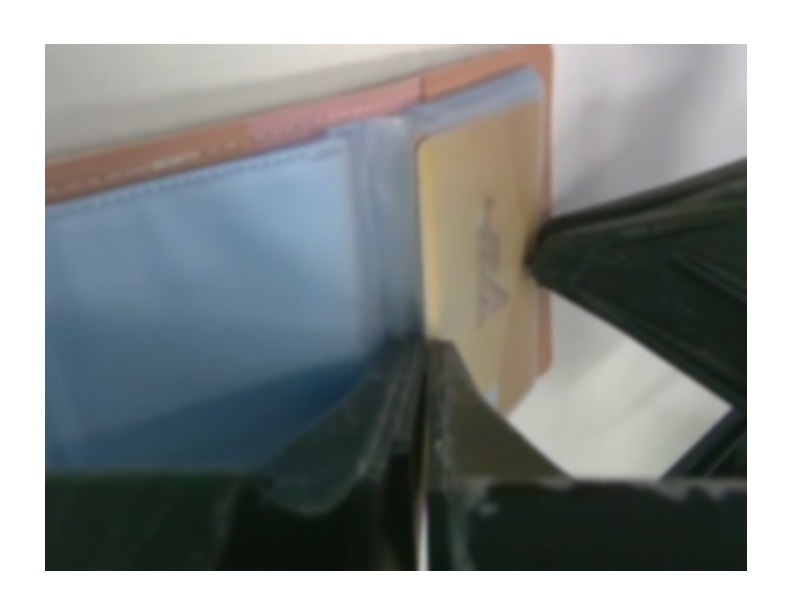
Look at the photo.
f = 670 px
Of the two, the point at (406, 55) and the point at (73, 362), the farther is the point at (406, 55).
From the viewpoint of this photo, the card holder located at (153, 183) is four inches away.
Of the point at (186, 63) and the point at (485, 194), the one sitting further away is the point at (485, 194).
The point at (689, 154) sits ten inches from the camera.
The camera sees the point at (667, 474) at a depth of fourteen inches.
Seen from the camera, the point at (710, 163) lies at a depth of eleven inches.
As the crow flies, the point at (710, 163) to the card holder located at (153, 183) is ten inches.
